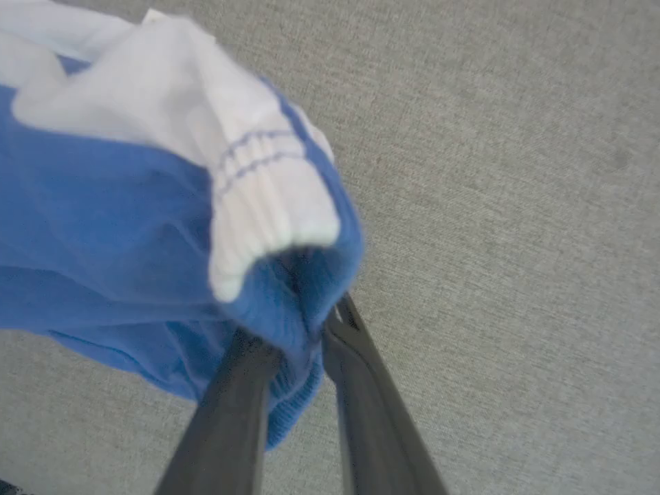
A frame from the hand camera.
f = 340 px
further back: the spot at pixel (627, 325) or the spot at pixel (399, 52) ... the spot at pixel (627, 325)
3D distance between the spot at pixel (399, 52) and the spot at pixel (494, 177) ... 6cm
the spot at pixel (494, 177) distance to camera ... 14cm
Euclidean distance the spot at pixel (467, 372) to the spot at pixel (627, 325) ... 7cm
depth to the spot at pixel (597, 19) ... 14cm
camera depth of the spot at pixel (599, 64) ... 14cm
